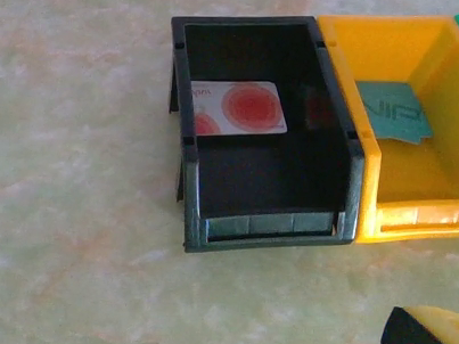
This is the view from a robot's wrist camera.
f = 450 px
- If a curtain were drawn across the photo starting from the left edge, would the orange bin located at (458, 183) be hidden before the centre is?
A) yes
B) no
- B
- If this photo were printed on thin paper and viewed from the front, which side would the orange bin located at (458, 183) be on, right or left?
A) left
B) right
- B
